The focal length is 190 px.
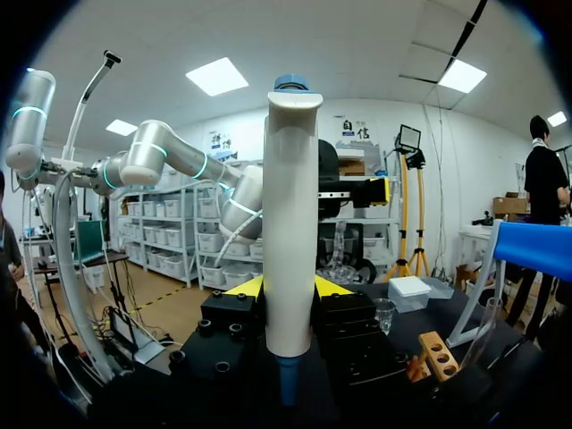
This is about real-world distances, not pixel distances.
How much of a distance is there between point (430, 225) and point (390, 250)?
2.353ft

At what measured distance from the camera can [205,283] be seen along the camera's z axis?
211.8cm

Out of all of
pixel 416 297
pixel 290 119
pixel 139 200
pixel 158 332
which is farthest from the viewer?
pixel 139 200

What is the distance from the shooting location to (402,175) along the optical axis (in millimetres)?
1550

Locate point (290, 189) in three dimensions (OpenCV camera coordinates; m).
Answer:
(0.000, -0.008, 0.077)

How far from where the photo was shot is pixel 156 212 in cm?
241.7

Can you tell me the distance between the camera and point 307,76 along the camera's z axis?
1851 millimetres

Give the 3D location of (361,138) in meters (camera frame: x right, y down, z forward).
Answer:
(0.936, -0.912, 2.218)

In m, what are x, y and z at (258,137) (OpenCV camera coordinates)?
(-0.441, -1.024, 2.536)

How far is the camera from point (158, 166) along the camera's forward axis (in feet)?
1.36

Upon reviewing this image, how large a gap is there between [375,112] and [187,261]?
328.3 cm

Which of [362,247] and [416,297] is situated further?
[362,247]

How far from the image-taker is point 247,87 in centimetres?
203.5

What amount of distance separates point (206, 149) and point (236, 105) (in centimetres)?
86.9

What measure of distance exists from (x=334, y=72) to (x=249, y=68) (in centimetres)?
98.1

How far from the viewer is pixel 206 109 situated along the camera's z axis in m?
2.48

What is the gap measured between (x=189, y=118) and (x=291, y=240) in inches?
137.17

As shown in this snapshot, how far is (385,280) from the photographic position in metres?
1.60

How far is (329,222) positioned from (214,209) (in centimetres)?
127.8

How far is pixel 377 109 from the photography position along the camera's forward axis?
2.17 metres

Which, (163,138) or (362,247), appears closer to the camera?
(163,138)

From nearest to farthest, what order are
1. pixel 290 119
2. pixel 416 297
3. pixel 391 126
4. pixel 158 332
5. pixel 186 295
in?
pixel 290 119 → pixel 416 297 → pixel 158 332 → pixel 186 295 → pixel 391 126

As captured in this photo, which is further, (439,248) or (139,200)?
(139,200)
